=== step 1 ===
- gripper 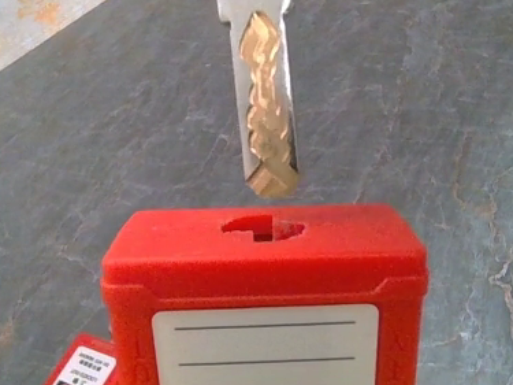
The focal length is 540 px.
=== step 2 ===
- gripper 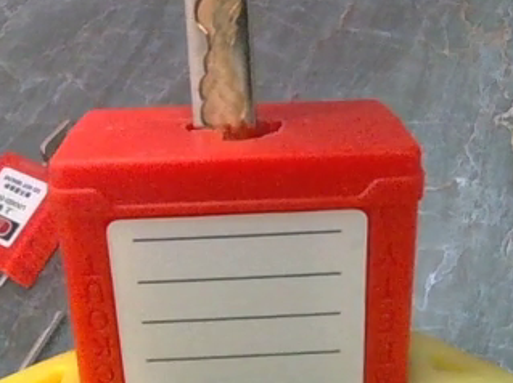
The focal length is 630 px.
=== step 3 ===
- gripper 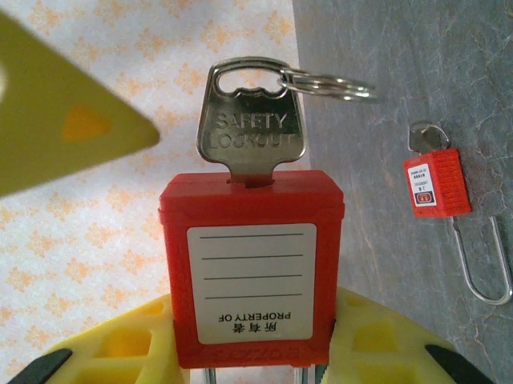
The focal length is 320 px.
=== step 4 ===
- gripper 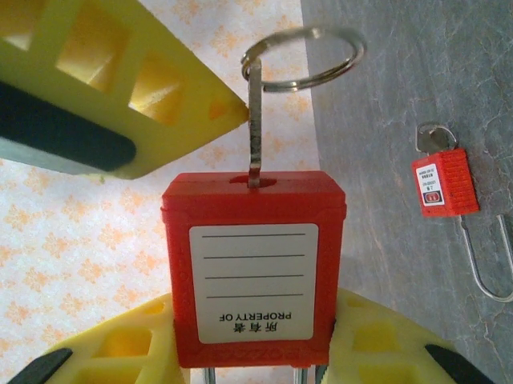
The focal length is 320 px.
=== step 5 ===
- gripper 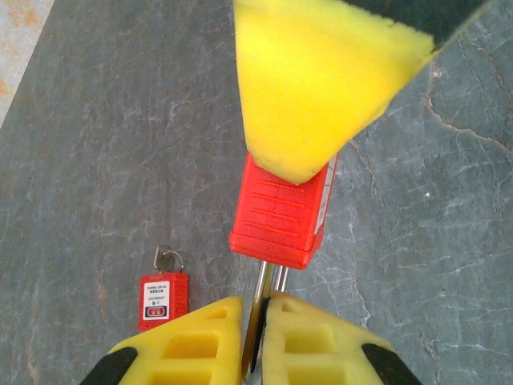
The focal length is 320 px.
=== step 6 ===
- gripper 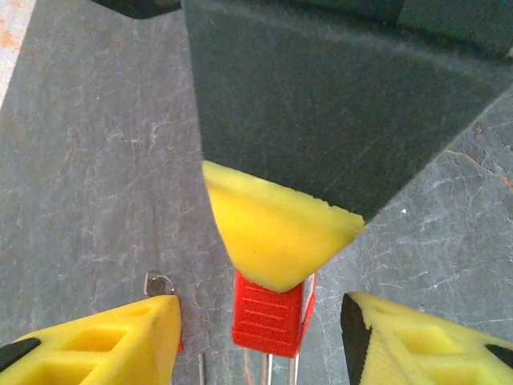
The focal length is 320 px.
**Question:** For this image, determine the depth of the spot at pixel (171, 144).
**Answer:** Approx. 33.6 cm.

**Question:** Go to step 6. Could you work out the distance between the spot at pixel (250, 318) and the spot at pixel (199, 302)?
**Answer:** Approx. 19.9 cm.

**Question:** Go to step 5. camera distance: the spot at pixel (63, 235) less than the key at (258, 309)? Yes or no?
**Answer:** No.

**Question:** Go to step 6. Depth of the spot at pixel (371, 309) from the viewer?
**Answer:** Approx. 7.7 cm.

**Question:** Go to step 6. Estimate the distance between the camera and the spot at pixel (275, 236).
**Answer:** Approx. 6.9 cm.

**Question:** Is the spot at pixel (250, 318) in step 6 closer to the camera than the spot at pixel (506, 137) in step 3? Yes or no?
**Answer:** Yes.

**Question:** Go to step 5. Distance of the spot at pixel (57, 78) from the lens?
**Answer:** Approx. 48.8 cm.

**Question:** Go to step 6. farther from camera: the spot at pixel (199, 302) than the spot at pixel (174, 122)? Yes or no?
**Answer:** No.

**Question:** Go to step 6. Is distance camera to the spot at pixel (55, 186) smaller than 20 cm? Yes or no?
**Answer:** No.

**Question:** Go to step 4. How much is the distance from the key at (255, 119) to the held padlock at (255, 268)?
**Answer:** Approx. 3.2 cm.

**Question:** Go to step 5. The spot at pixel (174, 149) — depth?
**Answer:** Approx. 33.2 cm.

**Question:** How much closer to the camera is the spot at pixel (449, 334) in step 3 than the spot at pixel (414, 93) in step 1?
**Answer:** 11.9 cm.

